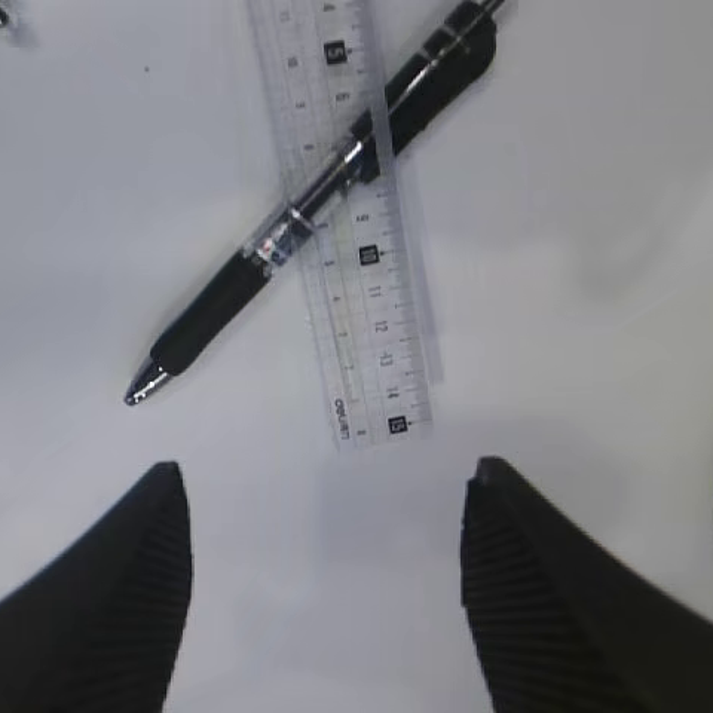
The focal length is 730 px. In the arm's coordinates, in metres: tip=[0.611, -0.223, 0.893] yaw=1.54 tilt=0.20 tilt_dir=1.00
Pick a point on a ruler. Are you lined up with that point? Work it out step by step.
Ruler: at (317, 45)
Spot straight below the gripper: (262, 261)
Gap right in the image ≈ 0.017 m
Gap up in the image ≈ 0.052 m
Image right, in the arm's axes = (cos(yaw), sin(yaw)) = (cos(1.54), sin(1.54)) = (0.031, 1.000)
Image up, in the arm's axes = (-sin(yaw), cos(yaw)) = (-1.000, 0.031)
Move = gap right · image right + gap up · image up = 0.017 · (0.031, 1.000) + 0.052 · (-1.000, 0.031) = (-0.051, 0.019) m
Goal = tip + move = (0.611, -0.223) + (-0.051, 0.019) = (0.560, -0.204) m
Length of the move = √((-0.051)² + 0.019²) = 0.054 m
Lined up (within 0.02 m)? 0.054 ≥ 0.02, so no
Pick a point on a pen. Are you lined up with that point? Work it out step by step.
Pen: at (455, 55)
Spot straight below the gripper: (262, 261)
Gap right in the image ≈ 0.050 m
Gap up in the image ≈ 0.050 m
Image right, in the arm's axes = (cos(yaw), sin(yaw)) = (cos(1.54), sin(1.54)) = (0.031, 1.000)
Image up, in the arm's axes = (-sin(yaw), cos(yaw)) = (-1.000, 0.031)
Move = gap right · image right + gap up · image up = 0.050 · (0.031, 1.000) + 0.050 · (-1.000, 0.031) = (-0.048, 0.052) m
Goal = tip + move = (0.611, -0.223) + (-0.048, 0.052) = (0.563, -0.171) m
Length of the move = √((-0.048)² + 0.052²) = 0.071 m
Lined up (within 0.02 m)? 0.071 ≥ 0.02, so no
